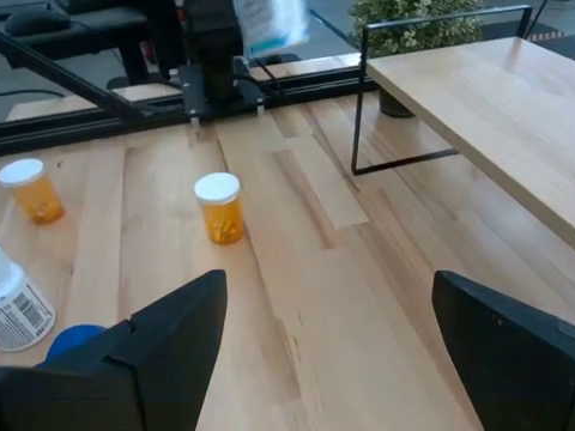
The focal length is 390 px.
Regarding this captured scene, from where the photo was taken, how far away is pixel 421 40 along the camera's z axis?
477 millimetres

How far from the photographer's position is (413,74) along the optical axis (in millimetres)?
378

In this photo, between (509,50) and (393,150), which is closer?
(509,50)

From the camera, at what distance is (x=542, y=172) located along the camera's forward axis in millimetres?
254

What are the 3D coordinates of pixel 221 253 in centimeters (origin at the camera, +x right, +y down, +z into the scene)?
(-7.0, 4.0, 41.4)

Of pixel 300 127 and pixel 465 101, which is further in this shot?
pixel 300 127

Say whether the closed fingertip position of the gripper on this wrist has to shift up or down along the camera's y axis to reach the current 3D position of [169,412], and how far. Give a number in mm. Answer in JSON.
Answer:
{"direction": "down", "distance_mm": 17}

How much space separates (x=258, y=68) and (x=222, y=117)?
16.2 centimetres

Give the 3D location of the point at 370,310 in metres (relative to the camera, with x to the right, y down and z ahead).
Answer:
(0.076, 0.087, 0.351)

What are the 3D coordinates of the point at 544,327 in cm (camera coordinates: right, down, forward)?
(4.7, 2.0, 6.9)

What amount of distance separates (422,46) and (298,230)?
0.279 meters

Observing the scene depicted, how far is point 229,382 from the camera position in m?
0.309

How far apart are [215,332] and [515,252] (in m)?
0.392

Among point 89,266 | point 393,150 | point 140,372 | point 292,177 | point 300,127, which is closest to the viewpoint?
point 140,372

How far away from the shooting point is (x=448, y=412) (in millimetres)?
282

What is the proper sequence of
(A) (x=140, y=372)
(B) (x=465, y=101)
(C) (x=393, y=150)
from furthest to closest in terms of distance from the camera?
(C) (x=393, y=150)
(B) (x=465, y=101)
(A) (x=140, y=372)

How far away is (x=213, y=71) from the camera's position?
1.960ft

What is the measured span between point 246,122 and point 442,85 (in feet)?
1.112

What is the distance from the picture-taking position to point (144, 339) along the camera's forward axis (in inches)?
2.62

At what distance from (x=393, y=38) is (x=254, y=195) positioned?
0.859ft

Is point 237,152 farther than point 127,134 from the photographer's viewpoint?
No

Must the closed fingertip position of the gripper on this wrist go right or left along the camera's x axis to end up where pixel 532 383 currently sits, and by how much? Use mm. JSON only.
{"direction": "right", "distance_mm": 30}

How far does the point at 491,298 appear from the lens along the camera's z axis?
0.084 meters

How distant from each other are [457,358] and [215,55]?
0.576 meters

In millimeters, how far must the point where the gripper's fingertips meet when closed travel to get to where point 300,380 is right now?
227

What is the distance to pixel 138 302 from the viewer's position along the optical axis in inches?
14.62

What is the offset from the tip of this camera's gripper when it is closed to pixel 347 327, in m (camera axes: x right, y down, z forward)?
(0.040, 0.079, 0.231)
